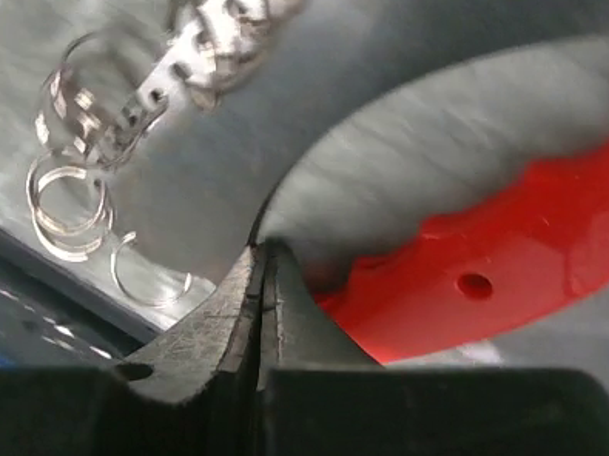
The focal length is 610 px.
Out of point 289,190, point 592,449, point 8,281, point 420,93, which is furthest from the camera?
point 8,281

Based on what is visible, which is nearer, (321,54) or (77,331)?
(321,54)

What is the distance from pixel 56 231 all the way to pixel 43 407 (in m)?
0.165

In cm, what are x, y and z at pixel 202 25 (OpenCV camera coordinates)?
(-2.0, -3.9, 11.5)

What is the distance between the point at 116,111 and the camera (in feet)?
0.458

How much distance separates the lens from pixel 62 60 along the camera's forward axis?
0.444 ft

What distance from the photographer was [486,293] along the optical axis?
12.5cm

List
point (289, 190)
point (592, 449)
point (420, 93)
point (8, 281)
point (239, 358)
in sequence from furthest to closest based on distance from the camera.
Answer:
point (8, 281), point (289, 190), point (420, 93), point (239, 358), point (592, 449)

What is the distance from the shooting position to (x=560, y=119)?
10.0 centimetres

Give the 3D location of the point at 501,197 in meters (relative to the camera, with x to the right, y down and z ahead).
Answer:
(0.037, -0.006, 0.114)

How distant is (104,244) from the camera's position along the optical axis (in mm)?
180

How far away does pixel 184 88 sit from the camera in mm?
127

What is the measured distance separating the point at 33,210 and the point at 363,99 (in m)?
0.119

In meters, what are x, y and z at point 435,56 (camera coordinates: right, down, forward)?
(0.022, -0.029, 0.101)

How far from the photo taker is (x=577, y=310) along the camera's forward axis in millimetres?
127

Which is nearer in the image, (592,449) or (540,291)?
(592,449)

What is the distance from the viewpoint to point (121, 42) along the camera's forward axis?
125mm

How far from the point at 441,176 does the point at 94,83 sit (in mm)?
81

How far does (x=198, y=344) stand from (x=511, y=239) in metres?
0.061

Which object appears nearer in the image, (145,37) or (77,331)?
(145,37)

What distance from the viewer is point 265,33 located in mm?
110
